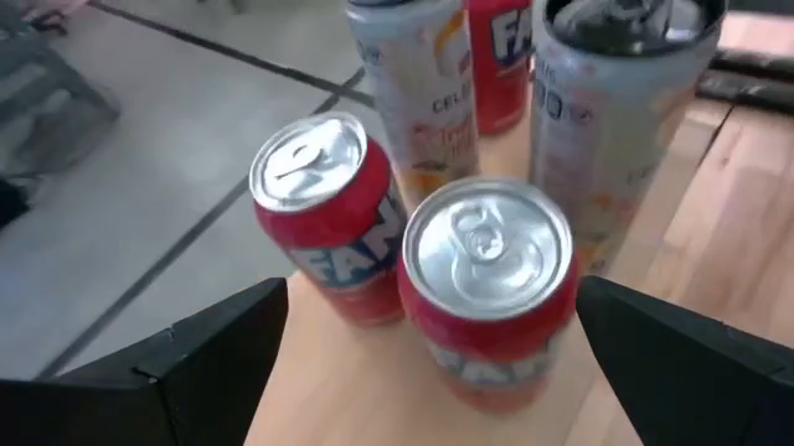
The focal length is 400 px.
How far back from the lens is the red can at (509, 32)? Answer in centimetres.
It's about 25cm away.
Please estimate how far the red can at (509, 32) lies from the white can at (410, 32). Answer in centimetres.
Estimated: 11cm.
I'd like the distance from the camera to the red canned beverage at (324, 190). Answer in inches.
That's 6in.
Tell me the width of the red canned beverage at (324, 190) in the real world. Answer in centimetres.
I'd say 6cm.
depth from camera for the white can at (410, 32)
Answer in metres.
About 0.17m from the camera.
